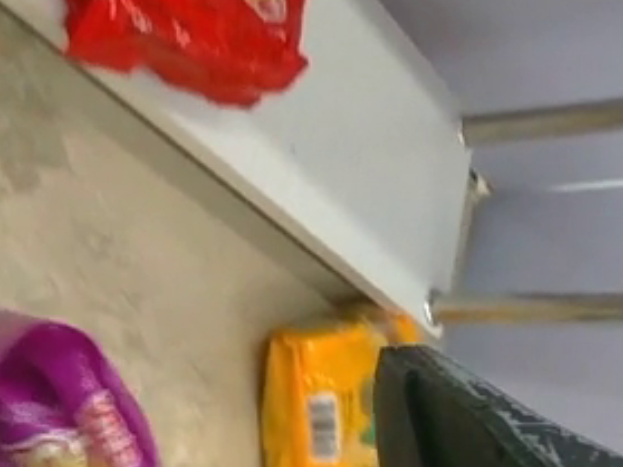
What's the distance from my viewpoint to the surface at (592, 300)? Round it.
It's 70 cm away.
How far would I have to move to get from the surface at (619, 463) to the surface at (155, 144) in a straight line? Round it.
Around 53 cm, point to point.
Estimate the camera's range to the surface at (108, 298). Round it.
57 cm from the camera.
